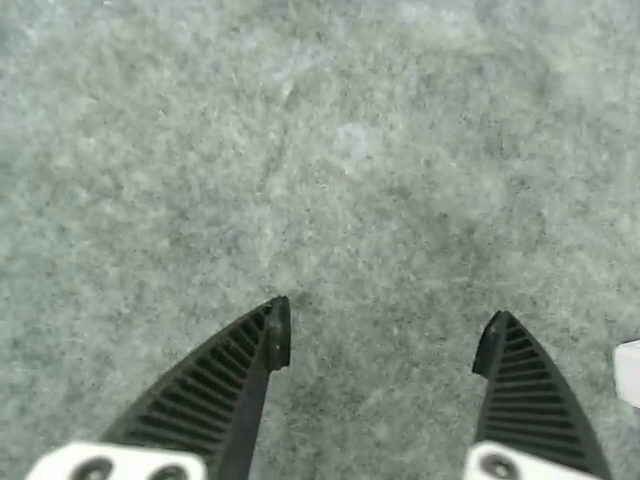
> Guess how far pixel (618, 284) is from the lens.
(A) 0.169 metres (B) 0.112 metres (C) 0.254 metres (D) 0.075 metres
A
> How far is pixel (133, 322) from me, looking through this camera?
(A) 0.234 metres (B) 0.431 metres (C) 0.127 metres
C
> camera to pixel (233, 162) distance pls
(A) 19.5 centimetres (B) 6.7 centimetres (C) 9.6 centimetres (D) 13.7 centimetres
D
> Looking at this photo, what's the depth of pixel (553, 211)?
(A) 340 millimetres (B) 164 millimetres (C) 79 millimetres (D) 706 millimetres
B
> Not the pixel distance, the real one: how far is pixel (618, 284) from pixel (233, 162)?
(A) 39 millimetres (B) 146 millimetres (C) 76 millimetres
B
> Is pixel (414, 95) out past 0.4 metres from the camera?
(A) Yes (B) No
B
